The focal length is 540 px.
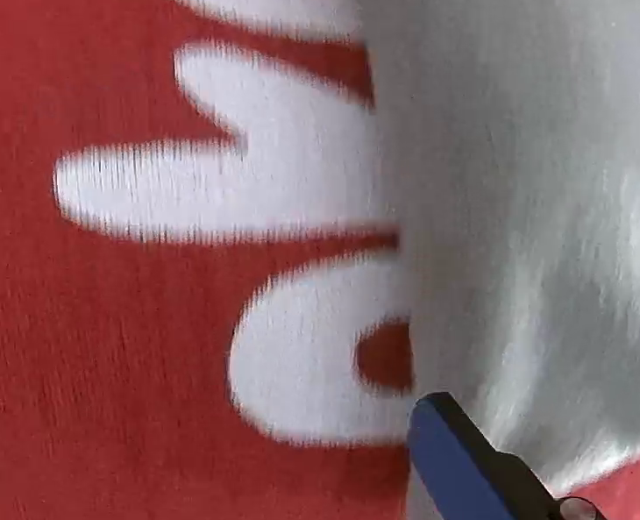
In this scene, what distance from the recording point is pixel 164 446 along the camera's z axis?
0.496ft

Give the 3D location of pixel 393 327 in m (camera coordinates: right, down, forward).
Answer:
(0.025, 0.022, 0.178)

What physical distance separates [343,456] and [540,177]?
0.105 m

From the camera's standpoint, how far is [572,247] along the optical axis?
14.8 cm

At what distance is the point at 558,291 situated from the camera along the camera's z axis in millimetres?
149

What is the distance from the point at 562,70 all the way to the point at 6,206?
0.583 ft

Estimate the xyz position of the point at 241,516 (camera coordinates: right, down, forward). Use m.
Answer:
(-0.021, 0.082, 0.158)

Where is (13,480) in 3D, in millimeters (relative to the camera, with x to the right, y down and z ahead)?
(-89, 69, 135)

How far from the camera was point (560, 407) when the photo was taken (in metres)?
0.151

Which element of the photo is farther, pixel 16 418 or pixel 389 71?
pixel 389 71

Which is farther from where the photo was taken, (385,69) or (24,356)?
(385,69)

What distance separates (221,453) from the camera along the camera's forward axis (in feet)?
0.513

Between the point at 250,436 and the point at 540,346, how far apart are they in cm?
9.1

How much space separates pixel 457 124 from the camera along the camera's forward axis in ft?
0.514

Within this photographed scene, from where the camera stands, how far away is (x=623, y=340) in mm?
150

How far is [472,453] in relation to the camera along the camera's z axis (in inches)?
3.64

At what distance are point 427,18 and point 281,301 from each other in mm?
102

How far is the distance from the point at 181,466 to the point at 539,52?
0.555 feet

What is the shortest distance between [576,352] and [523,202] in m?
0.047

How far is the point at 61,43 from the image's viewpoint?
0.496 ft
